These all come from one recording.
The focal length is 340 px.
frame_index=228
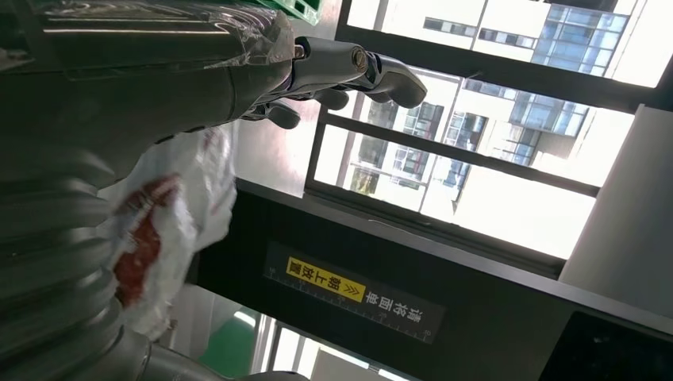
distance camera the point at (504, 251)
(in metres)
2.04m
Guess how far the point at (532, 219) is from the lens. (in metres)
1.99m
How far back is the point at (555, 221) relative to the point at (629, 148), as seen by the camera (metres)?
0.31m
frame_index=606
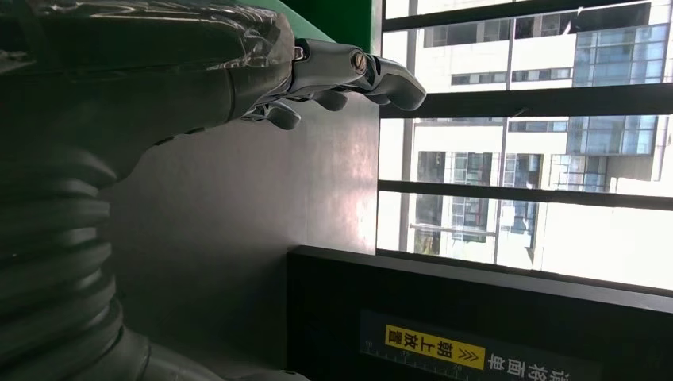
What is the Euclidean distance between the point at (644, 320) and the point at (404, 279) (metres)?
0.17m
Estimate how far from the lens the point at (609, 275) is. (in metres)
1.76m
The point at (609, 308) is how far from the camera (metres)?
0.25m
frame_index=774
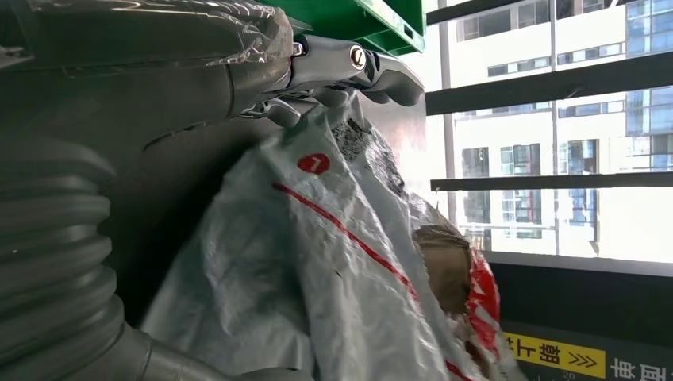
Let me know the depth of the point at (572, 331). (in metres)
0.24m
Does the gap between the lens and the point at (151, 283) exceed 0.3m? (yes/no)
no
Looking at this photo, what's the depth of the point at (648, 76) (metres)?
1.56m
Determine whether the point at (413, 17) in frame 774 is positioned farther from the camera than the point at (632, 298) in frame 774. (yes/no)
yes
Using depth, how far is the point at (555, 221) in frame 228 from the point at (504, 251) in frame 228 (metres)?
0.33m
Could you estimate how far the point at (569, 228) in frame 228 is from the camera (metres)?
1.92m
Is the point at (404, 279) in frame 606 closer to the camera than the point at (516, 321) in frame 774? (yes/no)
no
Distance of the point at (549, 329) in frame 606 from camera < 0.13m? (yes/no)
no
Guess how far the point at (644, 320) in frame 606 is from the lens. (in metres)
0.24m
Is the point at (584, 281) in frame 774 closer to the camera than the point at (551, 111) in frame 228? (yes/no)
yes
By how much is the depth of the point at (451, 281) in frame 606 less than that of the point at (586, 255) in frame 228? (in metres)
1.46m
